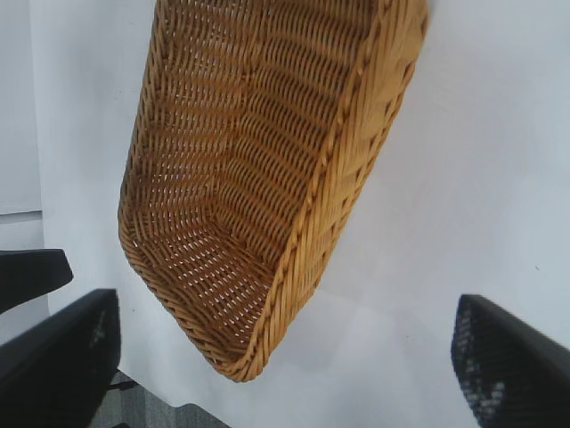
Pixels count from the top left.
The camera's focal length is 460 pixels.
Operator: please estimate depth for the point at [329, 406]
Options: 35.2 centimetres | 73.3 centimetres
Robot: 35.2 centimetres
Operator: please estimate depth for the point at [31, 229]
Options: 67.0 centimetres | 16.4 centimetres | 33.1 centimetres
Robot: 67.0 centimetres
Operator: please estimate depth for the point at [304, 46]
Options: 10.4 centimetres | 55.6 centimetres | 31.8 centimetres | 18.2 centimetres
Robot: 31.8 centimetres
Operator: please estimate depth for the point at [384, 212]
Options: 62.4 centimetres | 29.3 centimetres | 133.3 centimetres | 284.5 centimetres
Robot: 29.3 centimetres
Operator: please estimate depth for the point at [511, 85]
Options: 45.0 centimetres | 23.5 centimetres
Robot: 23.5 centimetres
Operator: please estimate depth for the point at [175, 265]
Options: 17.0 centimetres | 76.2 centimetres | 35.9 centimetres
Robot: 35.9 centimetres
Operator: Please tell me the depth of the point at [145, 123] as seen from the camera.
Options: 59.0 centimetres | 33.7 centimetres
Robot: 33.7 centimetres
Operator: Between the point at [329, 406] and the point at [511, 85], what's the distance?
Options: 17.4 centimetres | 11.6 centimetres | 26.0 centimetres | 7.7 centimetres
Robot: 26.0 centimetres
